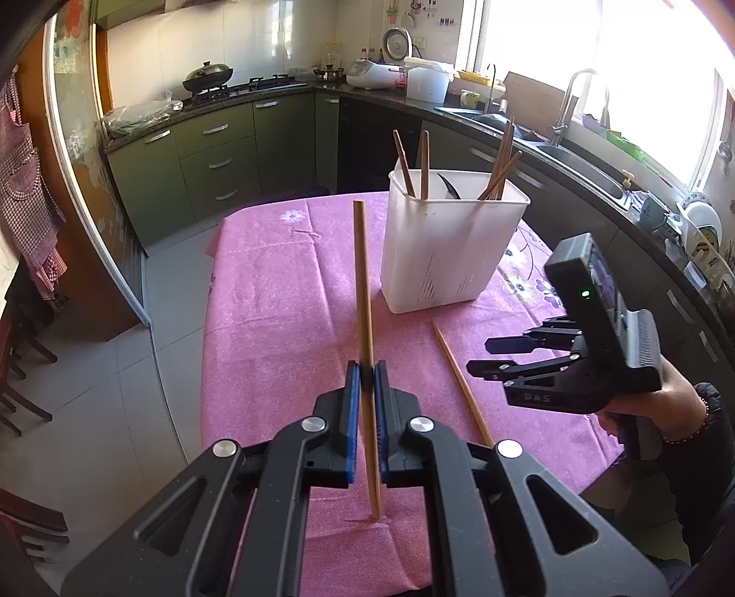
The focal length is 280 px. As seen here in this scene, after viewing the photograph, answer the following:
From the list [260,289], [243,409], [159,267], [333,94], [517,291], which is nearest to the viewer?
[243,409]

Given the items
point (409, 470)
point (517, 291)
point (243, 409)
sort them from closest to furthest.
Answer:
point (409, 470)
point (243, 409)
point (517, 291)

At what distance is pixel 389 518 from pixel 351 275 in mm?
294

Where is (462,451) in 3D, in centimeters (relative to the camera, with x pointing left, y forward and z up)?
(-2.7, 6.8, -4.2)

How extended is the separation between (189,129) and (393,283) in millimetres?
1531

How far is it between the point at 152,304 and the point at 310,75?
1810 mm

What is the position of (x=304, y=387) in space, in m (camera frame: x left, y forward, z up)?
(0.061, 0.271, -0.088)

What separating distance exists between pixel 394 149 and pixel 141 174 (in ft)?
4.424

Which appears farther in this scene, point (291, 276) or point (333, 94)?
point (333, 94)

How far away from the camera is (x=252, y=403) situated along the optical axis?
0.253 m

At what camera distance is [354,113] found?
1.209 metres

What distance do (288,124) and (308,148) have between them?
23.7 cm

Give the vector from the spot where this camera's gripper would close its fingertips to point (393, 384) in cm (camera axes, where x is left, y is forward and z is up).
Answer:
(-2.9, 15.0, -5.1)

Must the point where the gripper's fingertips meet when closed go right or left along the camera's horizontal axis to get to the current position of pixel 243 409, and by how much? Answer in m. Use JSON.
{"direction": "left", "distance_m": 0.120}

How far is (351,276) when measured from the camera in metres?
0.376

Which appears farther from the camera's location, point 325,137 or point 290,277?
point 325,137

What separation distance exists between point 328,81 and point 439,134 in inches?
44.94

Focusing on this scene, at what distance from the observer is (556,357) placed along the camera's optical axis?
1.008 feet

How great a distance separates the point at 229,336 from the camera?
0.988ft

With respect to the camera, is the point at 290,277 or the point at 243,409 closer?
the point at 243,409

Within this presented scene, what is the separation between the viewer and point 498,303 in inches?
14.25

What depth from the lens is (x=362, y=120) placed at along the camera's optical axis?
47.02 inches

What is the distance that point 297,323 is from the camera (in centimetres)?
32.2

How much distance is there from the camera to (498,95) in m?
1.025

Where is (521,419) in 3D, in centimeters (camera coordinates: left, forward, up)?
(-17.1, 25.5, -12.9)

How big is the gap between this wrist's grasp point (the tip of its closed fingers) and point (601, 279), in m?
0.160

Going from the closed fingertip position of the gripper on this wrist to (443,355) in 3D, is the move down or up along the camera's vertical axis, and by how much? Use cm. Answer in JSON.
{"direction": "down", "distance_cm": 2.7}
